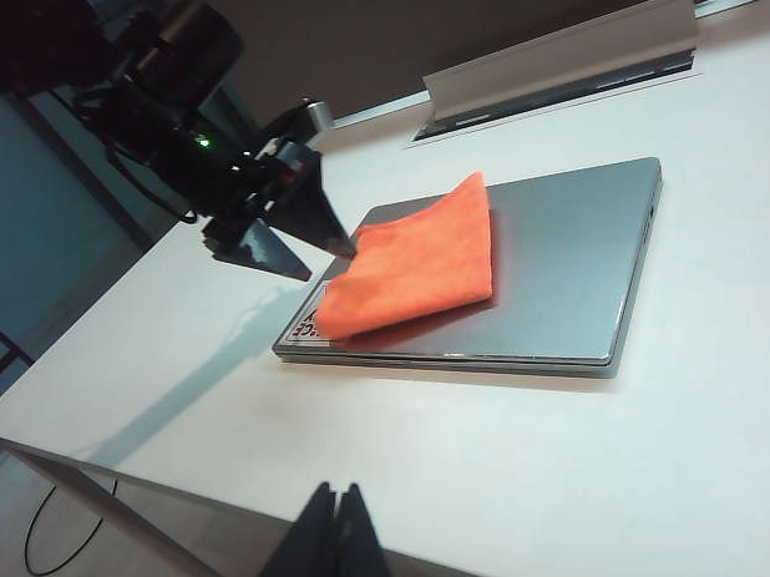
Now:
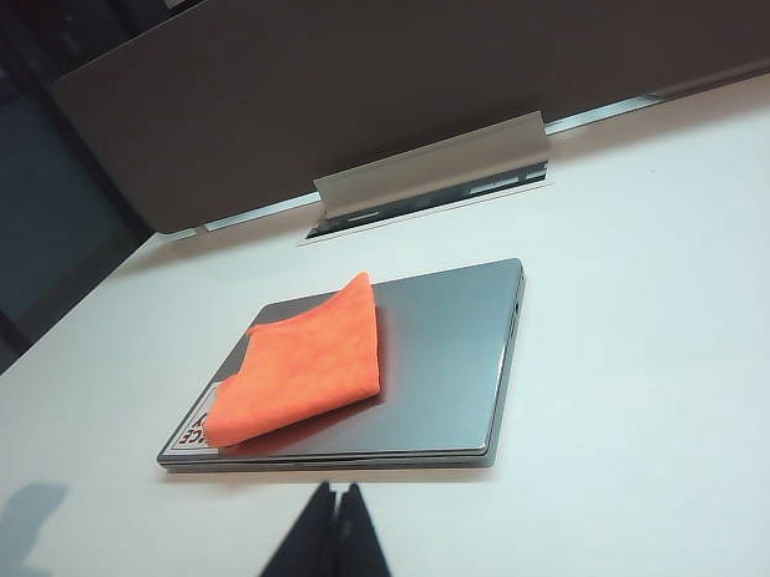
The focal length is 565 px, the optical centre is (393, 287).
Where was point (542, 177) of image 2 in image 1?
[687, 67]
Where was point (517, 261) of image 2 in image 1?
[655, 160]
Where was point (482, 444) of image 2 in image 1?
[605, 354]
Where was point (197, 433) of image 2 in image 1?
[309, 326]
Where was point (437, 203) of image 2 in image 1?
[558, 100]
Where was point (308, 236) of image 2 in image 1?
[415, 138]
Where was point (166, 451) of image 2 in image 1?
[280, 342]
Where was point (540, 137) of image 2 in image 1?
[688, 20]
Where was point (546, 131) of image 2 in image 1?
[696, 13]
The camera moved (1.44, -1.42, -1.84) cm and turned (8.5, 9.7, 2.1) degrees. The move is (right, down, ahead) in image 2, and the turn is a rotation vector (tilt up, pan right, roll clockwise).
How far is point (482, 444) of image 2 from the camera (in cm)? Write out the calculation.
Same point in image 1: (605, 354)
Lens distortion: small
Without the rotation = (605, 354) rotated by (-8.5, -9.7, -2.1) degrees = (509, 430)
Disparity in x = 509 − 482 = 27 px
Pixels from centre = 509 − 393 = 116 px
Depth = (focal length × move right − pixels from centre × move ahead) / disparity = (565 × 1.44 − 116 × (-1.84)) / 27 = (813.6 − (-213.44)) / 27 = 1027.04 / 27 = 38.0 cm
